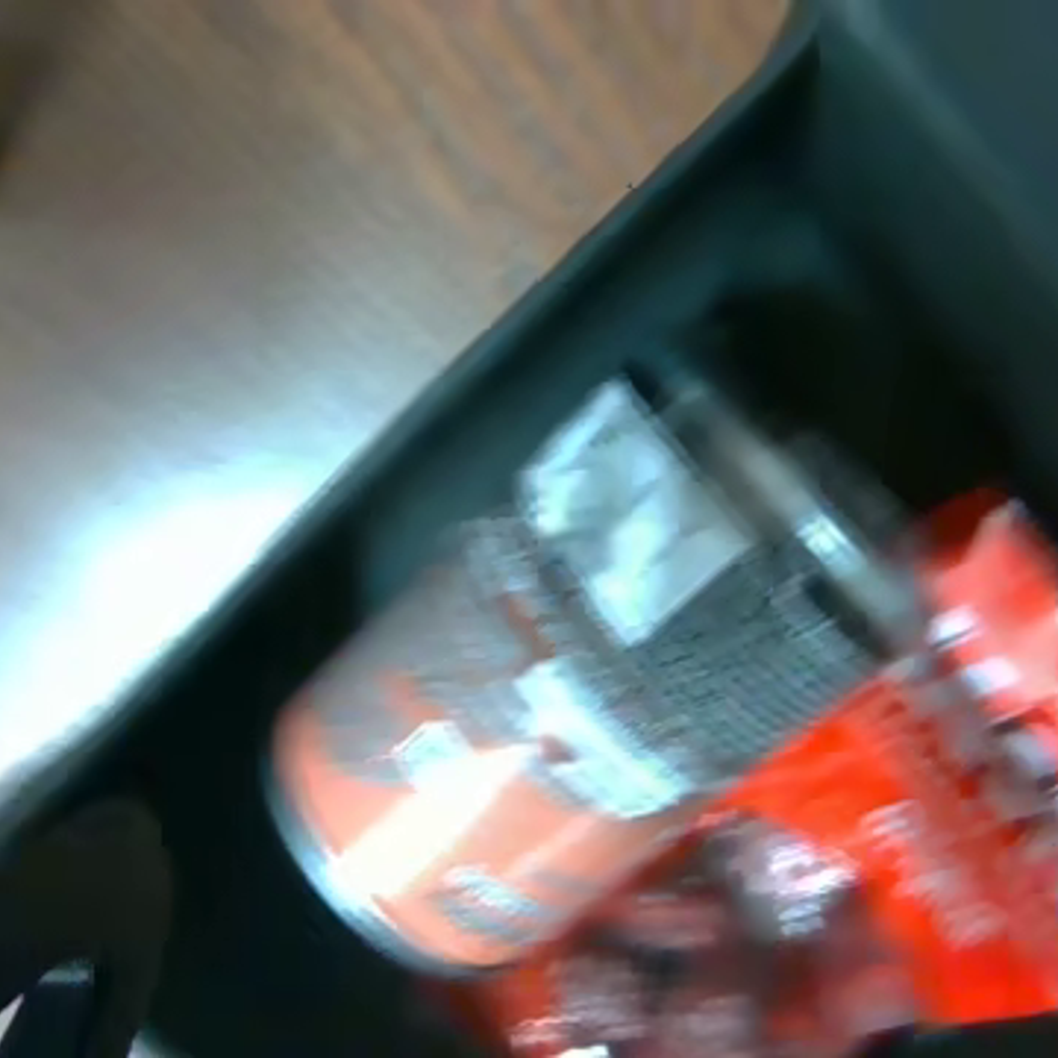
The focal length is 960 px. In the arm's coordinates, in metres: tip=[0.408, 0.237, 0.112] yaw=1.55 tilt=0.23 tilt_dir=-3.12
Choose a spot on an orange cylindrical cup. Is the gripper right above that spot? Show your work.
Orange cylindrical cup: pixel (545, 706)
Going straight down, the gripper lands at: (627, 681)
Gap right in the image ≈ -0.013 m
Gap up in the image ≈ -0.004 m
Image right, in the arm's axes = (cos(yaw), sin(yaw)) = (cos(1.55), sin(1.55)) = (0.021, 1.000)
Image up, in the arm's axes = (-sin(yaw), cos(yaw)) = (-1.000, 0.021)
Move = gap right × image right + gap up × image up = -0.013 × (0.021, 1.000) + (-0.004) × (-1.000, 0.021) = (0.004, -0.013) m
Goal = tip + move = (0.408, 0.237) + (0.004, -0.013) = (0.412, 0.224) m
Length of the move = √(0.004² + (-0.013)²) = 0.014 m
Lined up (within 0.02 m)? 0.014 < 0.02, so yes
